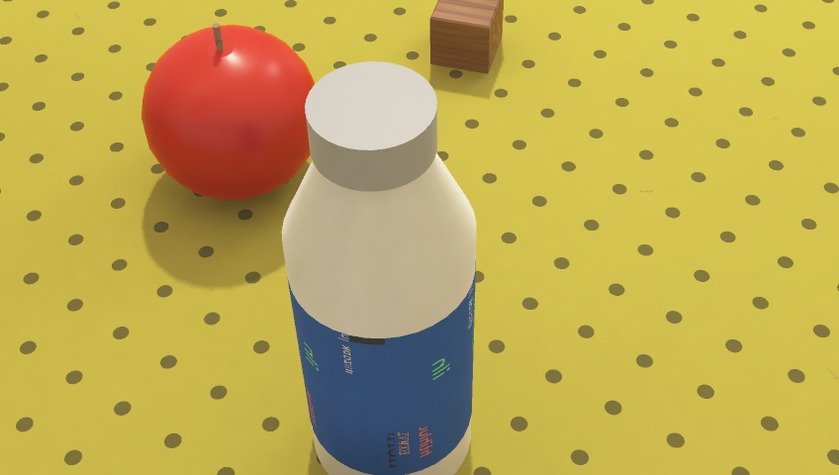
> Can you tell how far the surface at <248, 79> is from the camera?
Depth: 39.3 centimeters.
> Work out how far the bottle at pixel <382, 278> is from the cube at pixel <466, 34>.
Around 21.3 centimeters.
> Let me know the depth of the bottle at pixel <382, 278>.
I'd estimate 27.5 centimeters.
